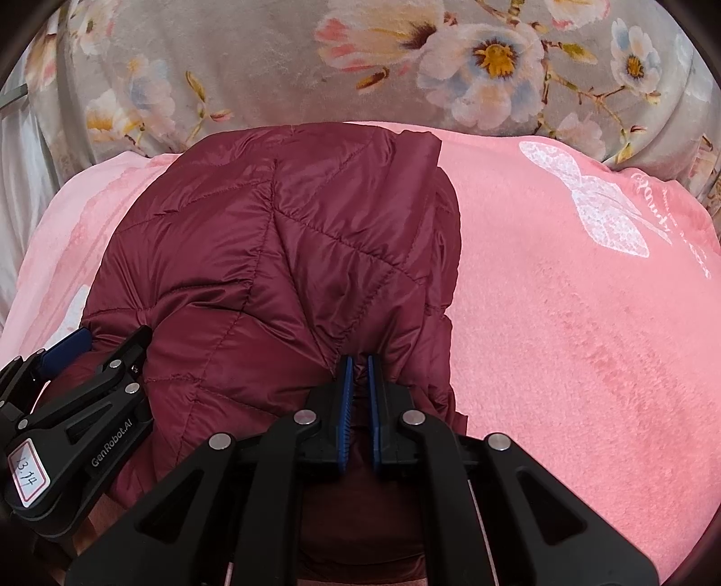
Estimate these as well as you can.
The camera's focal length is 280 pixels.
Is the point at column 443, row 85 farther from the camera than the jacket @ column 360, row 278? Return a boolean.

True

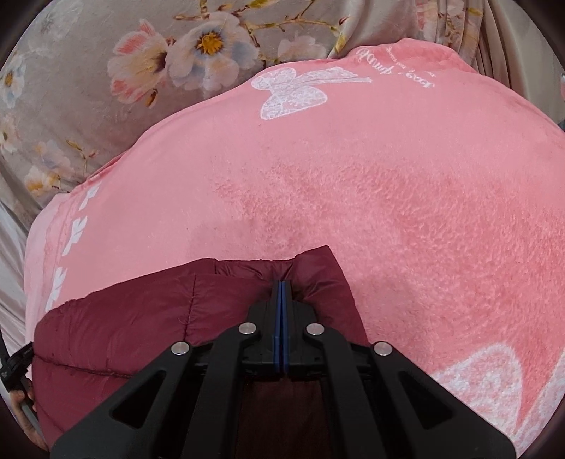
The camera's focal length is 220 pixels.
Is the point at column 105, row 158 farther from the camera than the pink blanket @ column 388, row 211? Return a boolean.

True

